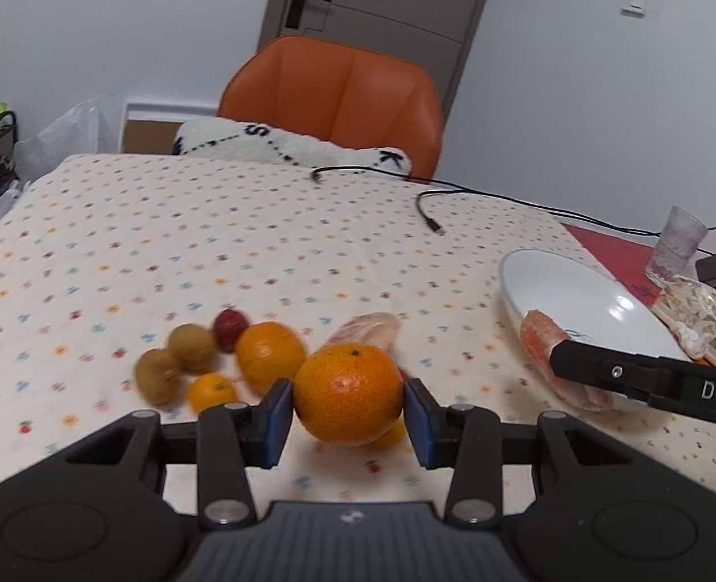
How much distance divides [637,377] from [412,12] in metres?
1.76

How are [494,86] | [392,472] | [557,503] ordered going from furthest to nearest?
[494,86]
[392,472]
[557,503]

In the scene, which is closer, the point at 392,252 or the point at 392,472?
the point at 392,472

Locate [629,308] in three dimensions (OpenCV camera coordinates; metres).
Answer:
(0.278, 0.019, 0.366)

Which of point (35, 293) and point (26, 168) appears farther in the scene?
point (26, 168)

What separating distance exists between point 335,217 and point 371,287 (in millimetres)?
120

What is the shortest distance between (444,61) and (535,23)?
1.592ft

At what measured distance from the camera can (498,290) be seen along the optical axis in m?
0.38

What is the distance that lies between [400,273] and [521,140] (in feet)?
4.02

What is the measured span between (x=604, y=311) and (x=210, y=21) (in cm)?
158.3

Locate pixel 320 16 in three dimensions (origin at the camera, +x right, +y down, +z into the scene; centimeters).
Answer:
(-14.1, -105.7, 137.0)

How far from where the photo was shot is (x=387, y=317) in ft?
0.81

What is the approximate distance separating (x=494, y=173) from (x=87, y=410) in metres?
1.54

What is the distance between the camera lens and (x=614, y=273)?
0.53m

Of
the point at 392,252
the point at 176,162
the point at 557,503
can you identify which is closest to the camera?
the point at 557,503

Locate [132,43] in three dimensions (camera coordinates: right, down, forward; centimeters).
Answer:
(-84.8, -93.3, 121.8)

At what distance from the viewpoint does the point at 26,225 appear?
0.27 m

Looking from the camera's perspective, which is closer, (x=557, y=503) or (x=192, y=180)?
(x=557, y=503)

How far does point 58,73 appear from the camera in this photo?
1.17 metres

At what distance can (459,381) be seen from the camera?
0.877ft

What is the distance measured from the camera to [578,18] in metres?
1.02

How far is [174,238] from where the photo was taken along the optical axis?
0.32 meters

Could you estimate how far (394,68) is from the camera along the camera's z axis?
0.83 m
